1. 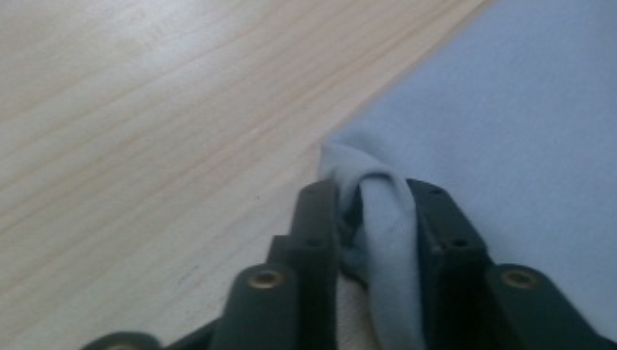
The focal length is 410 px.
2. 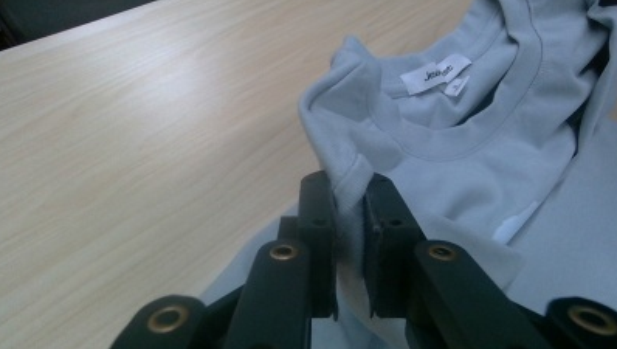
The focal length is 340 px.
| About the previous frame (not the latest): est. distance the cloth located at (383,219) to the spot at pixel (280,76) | 79 mm |
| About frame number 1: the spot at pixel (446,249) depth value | 68 mm |
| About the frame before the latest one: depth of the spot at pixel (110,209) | 117 mm |
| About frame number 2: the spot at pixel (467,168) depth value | 209 mm |
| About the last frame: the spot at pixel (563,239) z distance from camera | 220 mm |
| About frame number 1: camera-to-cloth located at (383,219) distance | 82 mm |
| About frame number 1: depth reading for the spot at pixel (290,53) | 149 mm |
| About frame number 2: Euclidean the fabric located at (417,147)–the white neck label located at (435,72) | 62 mm |
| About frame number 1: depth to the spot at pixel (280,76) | 143 mm |
